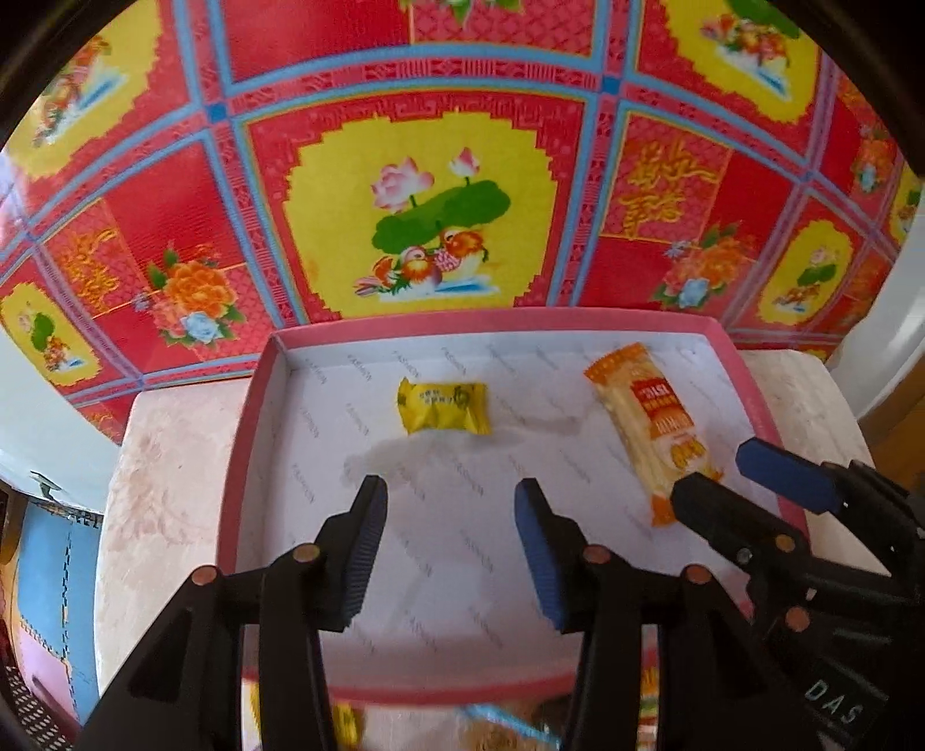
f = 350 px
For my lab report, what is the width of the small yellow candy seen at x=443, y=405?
2.2 cm wide.
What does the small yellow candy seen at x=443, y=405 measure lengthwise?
I'd guess 4.5 cm.
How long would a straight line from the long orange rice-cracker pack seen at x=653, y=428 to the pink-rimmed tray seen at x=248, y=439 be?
I'd say 19.4 cm.
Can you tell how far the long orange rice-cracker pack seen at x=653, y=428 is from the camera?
It's 15.1 cm away.
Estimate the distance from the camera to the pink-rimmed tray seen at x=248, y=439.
Roughly 14.8 cm.
